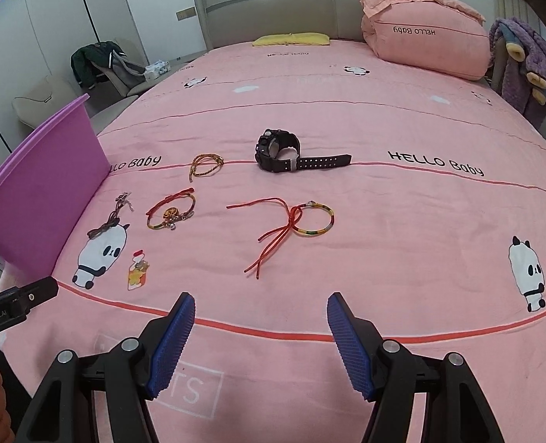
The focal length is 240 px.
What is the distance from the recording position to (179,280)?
0.227m

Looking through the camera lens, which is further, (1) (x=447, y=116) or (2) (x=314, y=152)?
(1) (x=447, y=116)

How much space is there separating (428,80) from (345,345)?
0.993 meters

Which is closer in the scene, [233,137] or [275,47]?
[233,137]

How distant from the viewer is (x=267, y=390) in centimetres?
15.1

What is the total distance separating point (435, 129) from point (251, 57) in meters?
0.935

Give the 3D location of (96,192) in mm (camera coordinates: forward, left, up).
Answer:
(376, 347, 66)

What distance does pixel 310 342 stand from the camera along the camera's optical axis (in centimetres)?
17.3

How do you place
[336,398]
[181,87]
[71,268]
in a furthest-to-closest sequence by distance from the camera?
[181,87] → [71,268] → [336,398]

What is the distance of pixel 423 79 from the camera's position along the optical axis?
0.642 meters

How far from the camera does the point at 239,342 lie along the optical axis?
0.591 ft

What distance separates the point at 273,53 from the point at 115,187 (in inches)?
41.10

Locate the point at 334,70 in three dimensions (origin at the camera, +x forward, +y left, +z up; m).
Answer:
(0.675, -0.212, 0.519)

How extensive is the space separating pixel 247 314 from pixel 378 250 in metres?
0.141

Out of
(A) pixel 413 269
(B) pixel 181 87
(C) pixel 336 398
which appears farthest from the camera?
(B) pixel 181 87

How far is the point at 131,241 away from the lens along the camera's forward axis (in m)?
0.271

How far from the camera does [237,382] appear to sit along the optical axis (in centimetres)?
15.8

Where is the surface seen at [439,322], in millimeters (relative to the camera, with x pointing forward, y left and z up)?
(163, -153, -87)

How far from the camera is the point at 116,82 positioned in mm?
1076

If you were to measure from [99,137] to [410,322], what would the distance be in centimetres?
89.2

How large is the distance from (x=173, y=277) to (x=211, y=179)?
0.515 ft

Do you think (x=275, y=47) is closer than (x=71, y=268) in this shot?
No

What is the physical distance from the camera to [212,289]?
216 millimetres
